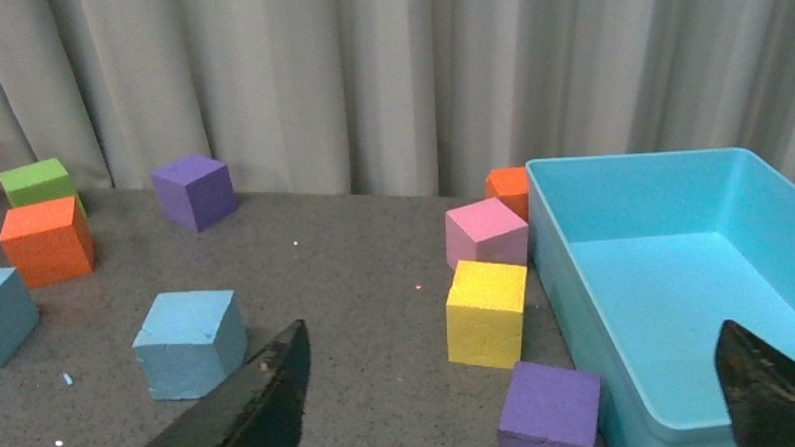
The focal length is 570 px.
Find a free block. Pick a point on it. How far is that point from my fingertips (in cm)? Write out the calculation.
Where the fingertips would meet: pixel (499, 335), depth ≈ 10.0 cm
Free block: pixel (191, 340), depth ≈ 41.3 cm
Forward = object depth - fingertip depth = 41.3 - 10.0 = 31.3 cm
Right of the fingertips ≈ -20.0 cm
Down from the fingertips ≈ 7.4 cm
Total distance = √(forward² + right² + down²) = √(31.3² + (-20.0)² + 7.4²) = 37.9 cm
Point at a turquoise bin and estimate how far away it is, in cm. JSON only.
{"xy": [659, 247], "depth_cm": 62.0}
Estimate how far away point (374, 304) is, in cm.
54.1
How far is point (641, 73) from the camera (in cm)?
64.1
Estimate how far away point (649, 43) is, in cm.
62.5
